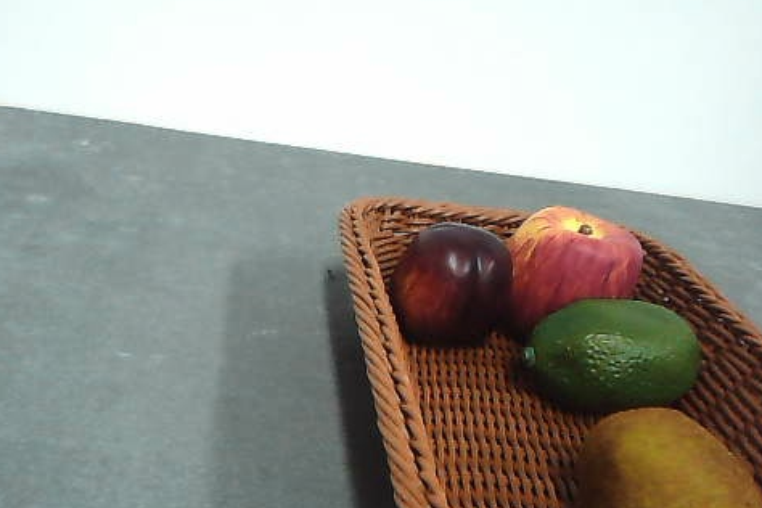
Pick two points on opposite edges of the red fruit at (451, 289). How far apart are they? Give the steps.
Physical size ~ 6.2 cm
Opposite edges: (451, 224), (451, 343)
Apparent size = 343 - 224 = 119 px
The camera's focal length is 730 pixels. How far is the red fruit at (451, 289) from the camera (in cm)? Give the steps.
Depth = focal length * physical size / apparent size = 730 * 6.2 / 119 = 38.0 cm
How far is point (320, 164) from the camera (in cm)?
67.4
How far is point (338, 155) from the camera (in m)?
0.706
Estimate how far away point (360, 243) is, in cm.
38.0
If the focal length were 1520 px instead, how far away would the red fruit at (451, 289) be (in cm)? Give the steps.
Depth = focal length * physical size / apparent size = 1520 * 6.2 / 119 = 79.2 cm
